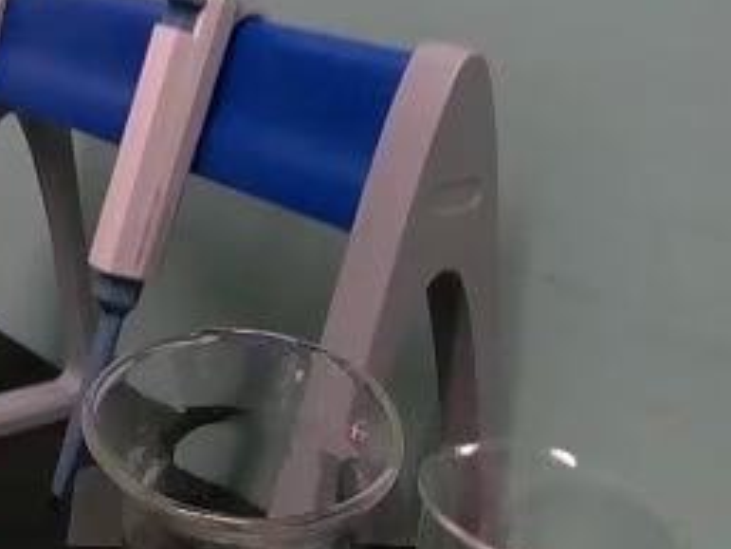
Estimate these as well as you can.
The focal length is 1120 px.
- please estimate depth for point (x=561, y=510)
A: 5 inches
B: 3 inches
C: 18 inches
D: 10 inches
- C
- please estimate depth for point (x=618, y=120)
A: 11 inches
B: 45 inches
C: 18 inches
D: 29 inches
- C
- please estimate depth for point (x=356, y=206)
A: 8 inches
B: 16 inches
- B
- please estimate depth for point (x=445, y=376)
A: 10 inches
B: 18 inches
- B
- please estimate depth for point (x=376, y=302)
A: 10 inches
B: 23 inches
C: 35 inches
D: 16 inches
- D
